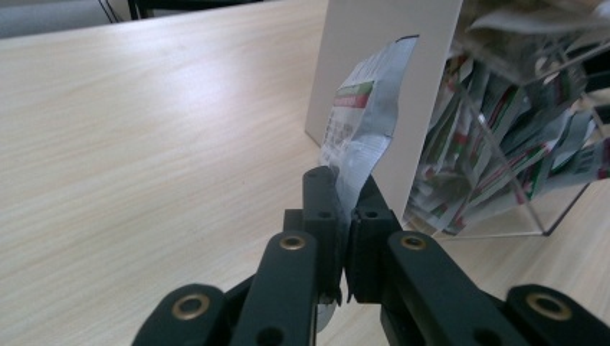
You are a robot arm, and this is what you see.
[request] Camera-wise, the spot at pixel 402,270 or the crinkled silver foil sachet at pixel 364,123, which is closer?
[reply] The spot at pixel 402,270
[request] what is distance between the spot at pixel 41,80 and the crinkled silver foil sachet at pixel 364,123
Answer in cm.
[reply] 32 cm
[request] How far is the spot at pixel 570,105 from the spot at pixel 163,196? Answer in cm.
[reply] 26 cm
[request] Does the spot at pixel 163,196 appear deeper in the image than the spot at pixel 541,22? (yes/no)
[reply] Yes
[request] Next: the spot at pixel 445,196 or the spot at pixel 41,80, which is closer to the camera?
[reply] The spot at pixel 445,196
[request] Who's farther from the camera here, the spot at pixel 570,105 or the spot at pixel 520,225?
[reply] The spot at pixel 520,225
